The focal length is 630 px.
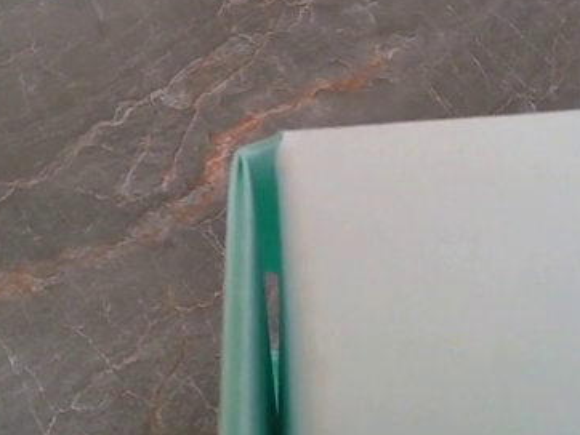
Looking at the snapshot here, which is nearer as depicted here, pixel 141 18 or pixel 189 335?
pixel 189 335

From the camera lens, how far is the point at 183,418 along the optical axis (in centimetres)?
19.3

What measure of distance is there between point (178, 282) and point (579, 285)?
15.7 centimetres

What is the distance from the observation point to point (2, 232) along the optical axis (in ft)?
0.646

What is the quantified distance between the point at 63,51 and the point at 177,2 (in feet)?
0.147

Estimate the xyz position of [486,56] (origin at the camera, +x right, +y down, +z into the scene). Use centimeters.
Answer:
(7.8, -6.4, 25.2)

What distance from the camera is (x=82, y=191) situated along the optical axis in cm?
20.6

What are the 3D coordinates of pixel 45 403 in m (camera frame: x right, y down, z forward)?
(-0.073, 0.056, 0.186)

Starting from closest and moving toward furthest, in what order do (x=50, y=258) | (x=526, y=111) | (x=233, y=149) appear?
(x=50, y=258) → (x=233, y=149) → (x=526, y=111)

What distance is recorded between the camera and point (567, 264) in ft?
0.208

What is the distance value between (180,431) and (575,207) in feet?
0.509

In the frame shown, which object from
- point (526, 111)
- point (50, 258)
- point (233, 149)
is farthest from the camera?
point (526, 111)

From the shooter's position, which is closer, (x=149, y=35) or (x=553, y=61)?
(x=149, y=35)

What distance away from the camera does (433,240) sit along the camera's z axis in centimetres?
6.7

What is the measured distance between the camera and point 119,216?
8.10 inches

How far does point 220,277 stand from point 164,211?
2.9 cm

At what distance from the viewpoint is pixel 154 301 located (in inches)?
7.91

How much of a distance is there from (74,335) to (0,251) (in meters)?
0.035

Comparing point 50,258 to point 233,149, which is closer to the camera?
point 50,258

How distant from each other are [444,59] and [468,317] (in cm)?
20.5

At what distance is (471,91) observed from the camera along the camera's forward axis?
0.246 metres

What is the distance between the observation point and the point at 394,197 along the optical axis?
0.071 metres

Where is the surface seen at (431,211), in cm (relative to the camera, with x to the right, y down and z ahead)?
(1.6, -0.1, 6.9)
